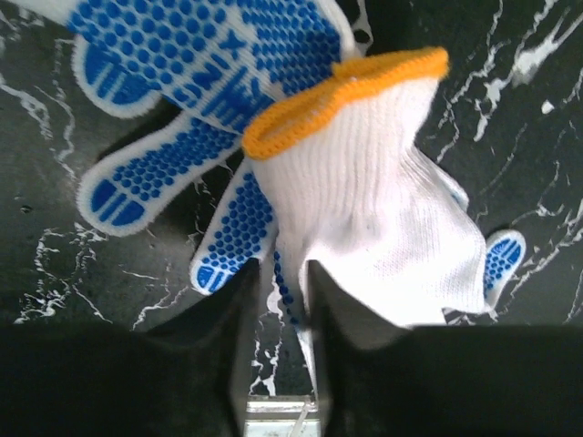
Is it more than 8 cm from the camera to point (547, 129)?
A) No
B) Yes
B

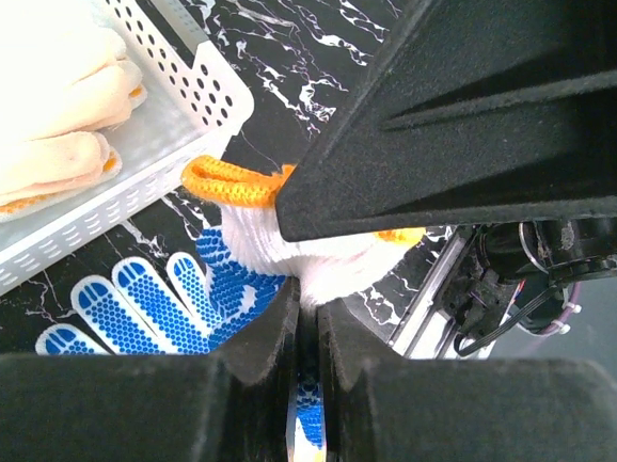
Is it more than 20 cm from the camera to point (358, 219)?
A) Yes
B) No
B

